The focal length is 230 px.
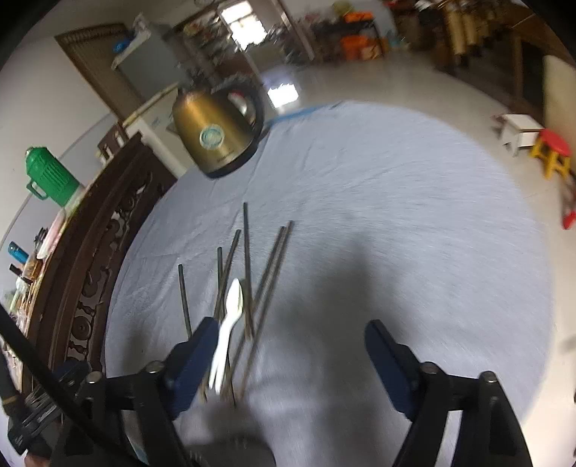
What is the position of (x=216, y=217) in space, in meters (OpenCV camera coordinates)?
(-0.134, -0.032, 0.420)

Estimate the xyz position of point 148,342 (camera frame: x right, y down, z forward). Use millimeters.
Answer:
(-239, 178, 307)

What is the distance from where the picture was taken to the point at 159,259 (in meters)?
0.425

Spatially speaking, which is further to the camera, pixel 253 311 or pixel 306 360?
pixel 253 311

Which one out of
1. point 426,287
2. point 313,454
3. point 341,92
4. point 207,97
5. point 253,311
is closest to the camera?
point 313,454

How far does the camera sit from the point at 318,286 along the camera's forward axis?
256mm

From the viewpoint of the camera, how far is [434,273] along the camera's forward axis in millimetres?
208

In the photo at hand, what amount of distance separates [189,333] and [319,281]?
198mm

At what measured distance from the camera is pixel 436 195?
26.3cm

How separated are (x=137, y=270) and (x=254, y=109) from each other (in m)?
0.456

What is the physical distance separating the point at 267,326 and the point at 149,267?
13.12 inches

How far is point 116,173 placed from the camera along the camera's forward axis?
0.554 metres

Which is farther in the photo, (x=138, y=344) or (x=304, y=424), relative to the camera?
(x=138, y=344)

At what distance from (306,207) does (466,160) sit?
27.7cm

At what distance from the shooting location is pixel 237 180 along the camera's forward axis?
469 mm

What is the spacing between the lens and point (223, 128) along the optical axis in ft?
1.391

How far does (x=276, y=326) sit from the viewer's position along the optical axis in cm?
24.5

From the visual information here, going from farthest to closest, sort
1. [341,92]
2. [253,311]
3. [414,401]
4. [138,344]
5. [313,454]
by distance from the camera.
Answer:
1. [341,92]
2. [138,344]
3. [253,311]
4. [313,454]
5. [414,401]

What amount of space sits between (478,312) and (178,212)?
578 millimetres

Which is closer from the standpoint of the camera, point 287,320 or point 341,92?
point 287,320

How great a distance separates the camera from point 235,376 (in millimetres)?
224

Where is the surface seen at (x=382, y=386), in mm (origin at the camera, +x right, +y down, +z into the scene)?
(87, 137, 164)

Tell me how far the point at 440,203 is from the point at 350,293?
0.172 meters
